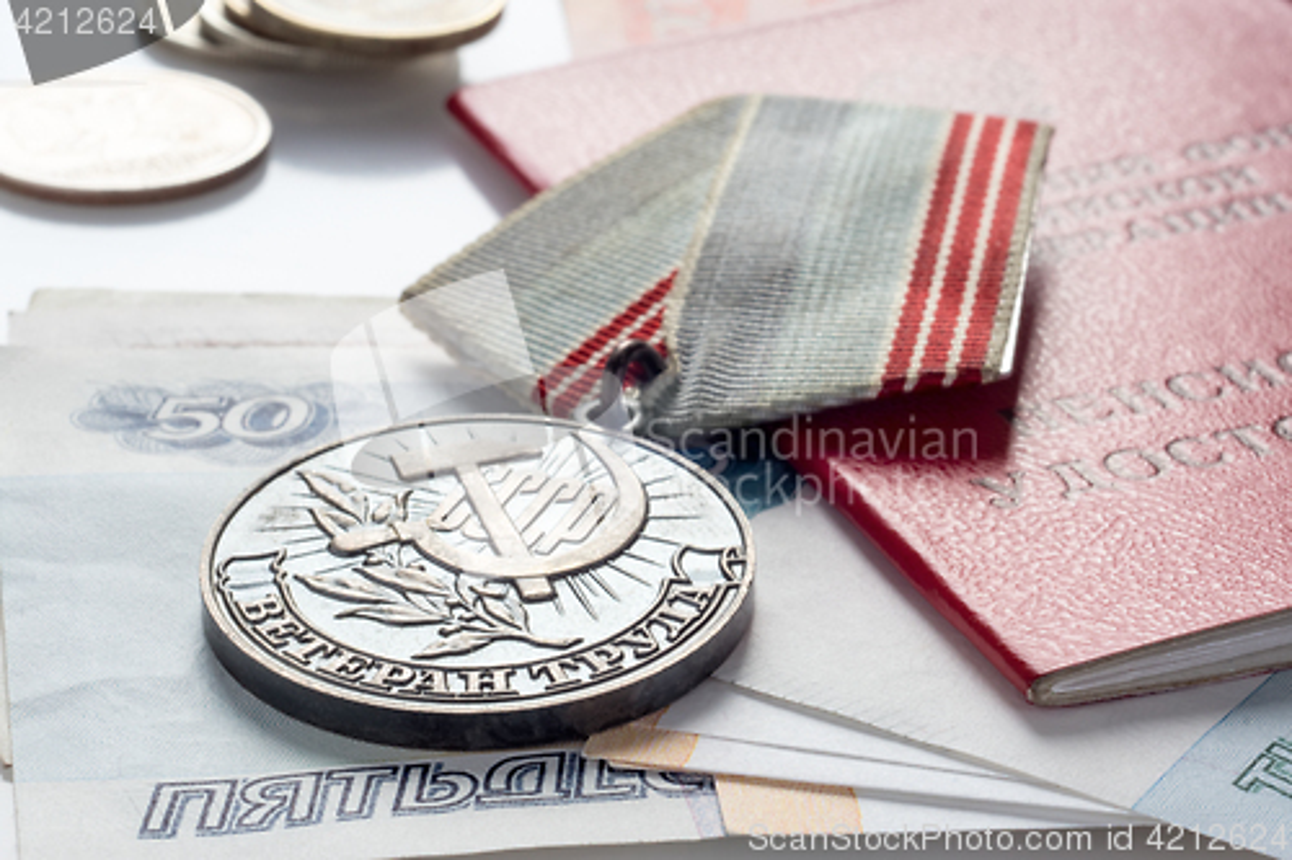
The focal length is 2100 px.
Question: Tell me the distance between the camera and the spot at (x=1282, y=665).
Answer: 12.7cm.

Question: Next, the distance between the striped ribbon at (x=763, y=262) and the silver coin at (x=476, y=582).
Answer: 4.3cm.

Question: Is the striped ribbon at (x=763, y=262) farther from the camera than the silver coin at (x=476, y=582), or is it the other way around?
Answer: The striped ribbon.

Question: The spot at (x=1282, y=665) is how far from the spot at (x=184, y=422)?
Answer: 7.8cm.

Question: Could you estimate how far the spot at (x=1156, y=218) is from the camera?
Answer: 17.4cm.

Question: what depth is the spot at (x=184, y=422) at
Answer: 15.2cm.

